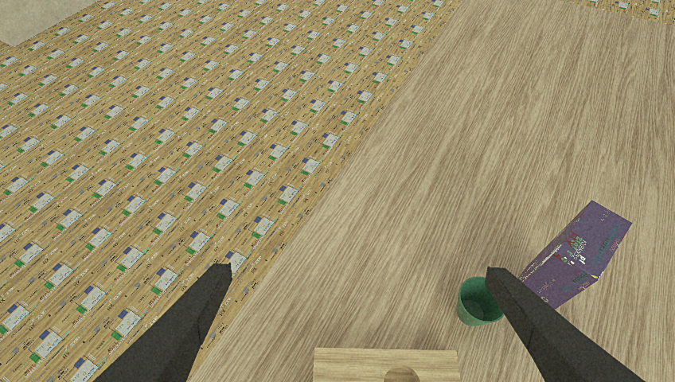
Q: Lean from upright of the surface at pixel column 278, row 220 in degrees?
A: 90 degrees
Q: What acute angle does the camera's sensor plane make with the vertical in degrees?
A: 54 degrees
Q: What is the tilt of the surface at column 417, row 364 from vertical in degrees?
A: 90 degrees
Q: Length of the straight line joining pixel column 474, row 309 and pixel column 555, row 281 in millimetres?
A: 138 mm
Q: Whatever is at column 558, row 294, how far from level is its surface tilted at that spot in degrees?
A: 90 degrees
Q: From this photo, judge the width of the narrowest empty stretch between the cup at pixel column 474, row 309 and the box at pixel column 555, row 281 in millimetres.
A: 7 mm
